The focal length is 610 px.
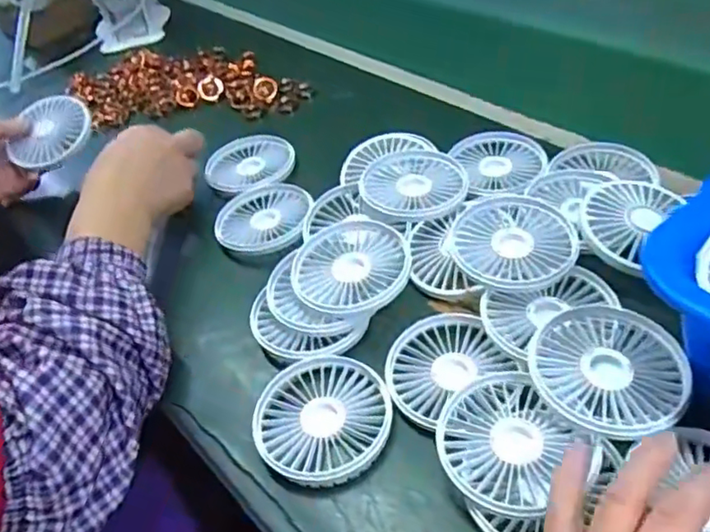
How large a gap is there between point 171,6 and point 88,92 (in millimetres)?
225

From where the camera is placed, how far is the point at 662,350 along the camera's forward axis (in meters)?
0.371

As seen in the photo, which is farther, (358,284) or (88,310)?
(358,284)

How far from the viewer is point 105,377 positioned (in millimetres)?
380

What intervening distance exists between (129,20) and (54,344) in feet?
2.311

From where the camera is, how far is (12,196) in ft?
2.141

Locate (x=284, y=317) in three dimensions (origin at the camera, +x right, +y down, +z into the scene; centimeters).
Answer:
(-5.2, 3.8, 45.0)

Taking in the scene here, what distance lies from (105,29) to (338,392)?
76.9 cm

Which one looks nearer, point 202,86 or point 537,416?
point 537,416

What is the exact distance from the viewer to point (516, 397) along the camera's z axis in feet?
1.222

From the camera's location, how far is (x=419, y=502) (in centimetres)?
36.0

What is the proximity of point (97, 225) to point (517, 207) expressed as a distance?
32.7 cm

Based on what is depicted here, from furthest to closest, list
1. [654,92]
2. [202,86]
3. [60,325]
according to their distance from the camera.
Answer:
[202,86] → [654,92] → [60,325]

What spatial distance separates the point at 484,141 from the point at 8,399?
1.425 ft

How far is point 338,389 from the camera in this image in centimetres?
41.4

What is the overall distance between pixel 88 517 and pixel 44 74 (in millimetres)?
662

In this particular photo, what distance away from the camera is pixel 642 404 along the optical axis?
347 millimetres

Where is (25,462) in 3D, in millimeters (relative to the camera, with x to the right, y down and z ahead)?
(-180, 107, 334)

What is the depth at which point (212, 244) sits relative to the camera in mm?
540

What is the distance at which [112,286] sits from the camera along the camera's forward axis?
0.414m

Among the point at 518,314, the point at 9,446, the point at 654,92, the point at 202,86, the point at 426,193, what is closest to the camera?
the point at 9,446

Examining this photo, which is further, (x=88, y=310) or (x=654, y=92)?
(x=654, y=92)

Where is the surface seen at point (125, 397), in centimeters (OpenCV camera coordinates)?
(-14.6, 8.4, 38.9)
